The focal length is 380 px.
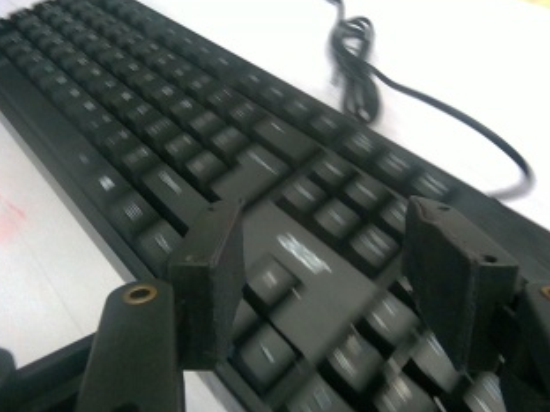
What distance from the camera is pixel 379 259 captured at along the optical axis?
0.142 metres

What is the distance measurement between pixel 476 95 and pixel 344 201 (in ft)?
0.448

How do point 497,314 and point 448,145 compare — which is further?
point 448,145

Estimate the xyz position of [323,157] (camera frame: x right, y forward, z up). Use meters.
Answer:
(0.023, 0.177, 0.023)

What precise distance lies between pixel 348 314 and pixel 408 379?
0.093 feet

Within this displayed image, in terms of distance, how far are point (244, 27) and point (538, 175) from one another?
0.231 m

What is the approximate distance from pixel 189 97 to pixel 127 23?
12.1 cm

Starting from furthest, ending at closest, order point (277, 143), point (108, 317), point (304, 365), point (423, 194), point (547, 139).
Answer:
point (547, 139) > point (277, 143) > point (423, 194) > point (304, 365) > point (108, 317)

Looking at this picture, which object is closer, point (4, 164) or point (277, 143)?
point (277, 143)

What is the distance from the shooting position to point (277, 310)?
0.138 m

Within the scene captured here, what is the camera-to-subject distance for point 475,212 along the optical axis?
0.510 ft

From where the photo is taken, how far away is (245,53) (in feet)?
0.911

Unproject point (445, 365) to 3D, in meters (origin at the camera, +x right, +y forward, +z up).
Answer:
(0.054, 0.118, -0.050)

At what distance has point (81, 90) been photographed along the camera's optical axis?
0.746ft

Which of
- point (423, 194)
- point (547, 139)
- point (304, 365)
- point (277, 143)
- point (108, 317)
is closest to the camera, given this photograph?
point (108, 317)

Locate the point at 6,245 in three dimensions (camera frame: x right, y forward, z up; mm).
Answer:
(-128, 186, -19)

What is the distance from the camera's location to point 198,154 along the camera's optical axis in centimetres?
18.7

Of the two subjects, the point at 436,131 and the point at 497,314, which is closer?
the point at 497,314

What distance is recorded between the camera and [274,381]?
0.122 metres

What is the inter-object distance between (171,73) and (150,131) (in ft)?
0.171

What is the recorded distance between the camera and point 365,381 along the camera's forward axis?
0.118 m

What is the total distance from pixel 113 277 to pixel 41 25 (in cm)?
22.7

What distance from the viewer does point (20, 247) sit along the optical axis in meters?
0.185
